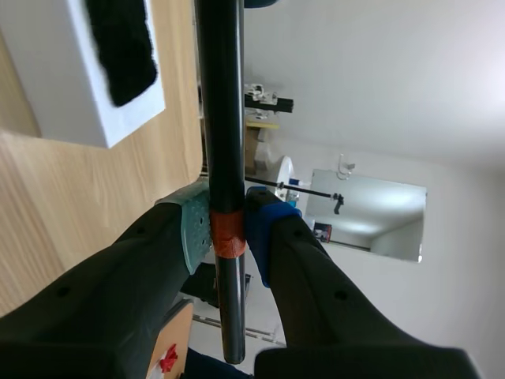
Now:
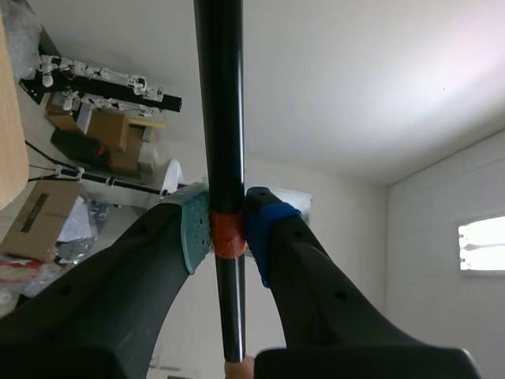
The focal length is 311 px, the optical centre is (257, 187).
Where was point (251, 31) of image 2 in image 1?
[359, 31]
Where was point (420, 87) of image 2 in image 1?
out of view
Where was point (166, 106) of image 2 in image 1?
[279, 108]
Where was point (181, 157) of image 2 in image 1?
[292, 154]
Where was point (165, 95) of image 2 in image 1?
[279, 99]
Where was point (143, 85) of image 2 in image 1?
[260, 92]
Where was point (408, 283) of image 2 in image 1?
out of view
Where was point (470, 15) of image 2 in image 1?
out of view
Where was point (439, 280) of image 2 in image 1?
out of view
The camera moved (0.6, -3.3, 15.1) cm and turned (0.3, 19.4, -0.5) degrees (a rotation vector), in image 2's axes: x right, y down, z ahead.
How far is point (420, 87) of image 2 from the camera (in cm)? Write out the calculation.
In image 1: out of view, so can't triangulate
Depth ≈ 149.1 cm
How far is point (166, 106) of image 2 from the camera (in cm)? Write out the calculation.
In image 1: (279, 108)
Lens distortion: small
Without the rotation = (279, 108) rotated by (-0.3, -19.4, 0.5) degrees = (172, 107)
Disparity in x = 172 - 166 = 6 px, too small to triangulate
Depth ≈ 166.7 cm
